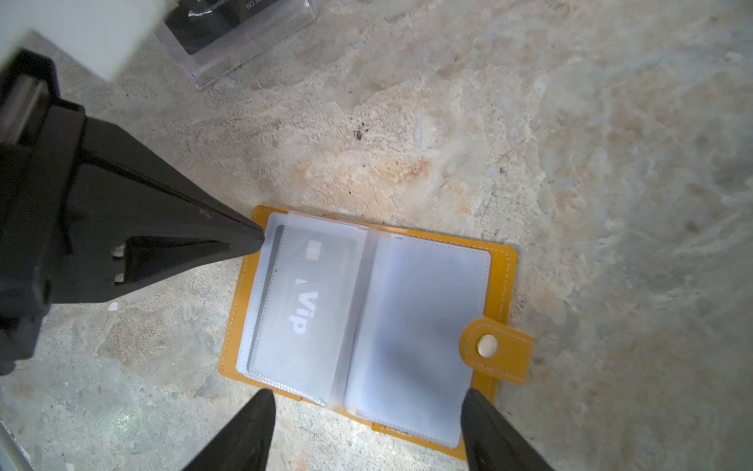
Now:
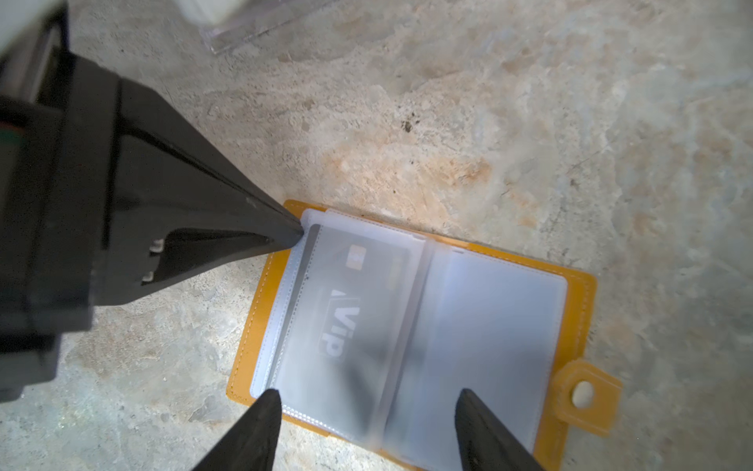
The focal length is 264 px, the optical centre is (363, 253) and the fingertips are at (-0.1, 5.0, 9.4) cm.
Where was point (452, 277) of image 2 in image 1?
[393, 260]
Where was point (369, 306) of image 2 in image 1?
[326, 290]
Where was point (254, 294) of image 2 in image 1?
[236, 288]
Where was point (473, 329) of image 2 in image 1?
[413, 303]
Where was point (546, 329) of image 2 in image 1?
[473, 298]
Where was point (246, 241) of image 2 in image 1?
[212, 247]
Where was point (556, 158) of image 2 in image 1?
[486, 150]
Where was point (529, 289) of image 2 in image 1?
[456, 264]
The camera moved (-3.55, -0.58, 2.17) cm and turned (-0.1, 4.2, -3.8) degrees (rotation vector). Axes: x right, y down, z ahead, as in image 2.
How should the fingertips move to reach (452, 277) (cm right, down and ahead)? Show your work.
Match in image 1: (393, 260)
Lens distortion: small
Without the rotation = (393, 260) rotated by (0.1, -4.2, 3.8) degrees = (373, 261)
Disparity in x = 373 − 452 = -79 px
Pixels from centre = 373 − 363 = 10 px
Depth = (focal length × move right − pixels from centre × move ahead) / disparity = (264 × (-3.55) − 10 × 2.17) / (-79) = (-937.2 − 21.7) / (-79) = -958.9 / (-79) = 12.1 cm
Right of the camera = (x − centre x) × depth / focal length = (452 − 363) × 12.1 / 264 = 4.1 cm
Down from the camera = (y − centre y) × depth / focal length = (277 − 253) × 12.1 / 264 = 1.1 cm
Offset = (right, down, depth) − fingertips = (4.1, 1.1, 12.1) − (-0.1, 5.0, 9.4) = (4.2, -3.9, 2.7) cm
Between the fingers? no
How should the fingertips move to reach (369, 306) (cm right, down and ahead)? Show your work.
Match in image 1: (326, 290)
Lens distortion: small
Without the rotation = (326, 290) rotated by (0.1, -4.2, 3.8) degrees = (304, 287)
Disparity in x = 304 − 369 = -65 px
Pixels from centre = 304 − 363 = -59 px
Depth = (focal length × move right − pixels from centre × move ahead) / disparity = (264 × (-3.55) − (-59) × 2.17) / (-65) = (-937.2 − (-128.03)) / (-65) = -809.17 / (-65) = 12.4 cm
Right of the camera ≈ 0.3 cm
Down from the camera ≈ 2.3 cm
Offset = (right, down, depth) − fingertips = (0.3, 2.3, 12.4) − (-0.1, 5.0, 9.4) = (0.4, -2.7, 3.0) cm
Between the fingers? no
